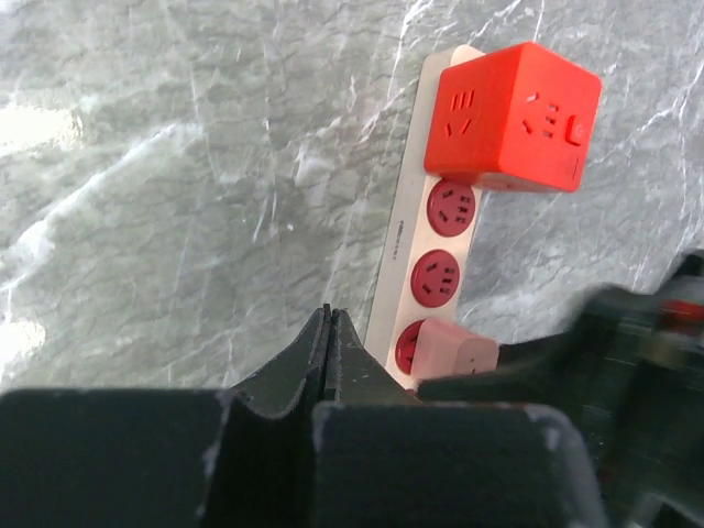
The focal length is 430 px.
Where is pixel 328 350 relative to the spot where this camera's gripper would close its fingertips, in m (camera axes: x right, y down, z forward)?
(0.001, 0.003, -0.045)

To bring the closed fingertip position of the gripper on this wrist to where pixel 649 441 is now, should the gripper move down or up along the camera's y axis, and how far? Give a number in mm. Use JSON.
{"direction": "down", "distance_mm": 36}

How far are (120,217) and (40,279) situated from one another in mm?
45

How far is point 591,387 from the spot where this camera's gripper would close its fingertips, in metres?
0.086

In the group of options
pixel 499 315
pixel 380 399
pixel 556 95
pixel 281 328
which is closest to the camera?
pixel 380 399

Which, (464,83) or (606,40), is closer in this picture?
(464,83)

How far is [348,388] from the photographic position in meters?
0.080

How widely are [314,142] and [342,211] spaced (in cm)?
4.4

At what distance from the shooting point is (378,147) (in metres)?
0.265

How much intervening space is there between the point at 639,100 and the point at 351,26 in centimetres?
29.3

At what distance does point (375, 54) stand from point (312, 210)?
0.099 metres

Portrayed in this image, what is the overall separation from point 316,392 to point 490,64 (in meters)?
0.189

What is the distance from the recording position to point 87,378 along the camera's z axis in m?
0.212

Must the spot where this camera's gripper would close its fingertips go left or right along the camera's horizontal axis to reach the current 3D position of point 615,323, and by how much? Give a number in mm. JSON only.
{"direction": "right", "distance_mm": 86}

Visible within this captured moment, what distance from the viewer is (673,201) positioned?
43.8 cm

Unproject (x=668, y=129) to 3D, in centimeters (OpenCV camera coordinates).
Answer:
(30.5, -13.2, 40.9)

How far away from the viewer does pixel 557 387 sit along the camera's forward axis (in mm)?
145

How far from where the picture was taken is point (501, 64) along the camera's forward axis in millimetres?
200

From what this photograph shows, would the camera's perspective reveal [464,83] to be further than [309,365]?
Yes

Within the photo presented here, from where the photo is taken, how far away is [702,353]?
120mm

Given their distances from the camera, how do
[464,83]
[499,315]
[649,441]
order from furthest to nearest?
1. [499,315]
2. [464,83]
3. [649,441]

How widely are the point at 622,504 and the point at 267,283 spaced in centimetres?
18.7

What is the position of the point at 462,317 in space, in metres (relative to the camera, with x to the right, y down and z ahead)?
(0.084, 0.038, 0.325)

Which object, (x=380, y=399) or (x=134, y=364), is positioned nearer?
(x=380, y=399)

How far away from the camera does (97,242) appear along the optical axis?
20.3cm

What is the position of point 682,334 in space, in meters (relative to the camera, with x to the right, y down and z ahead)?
(0.098, 0.020, 0.126)

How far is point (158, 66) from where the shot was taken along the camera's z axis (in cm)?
20.2
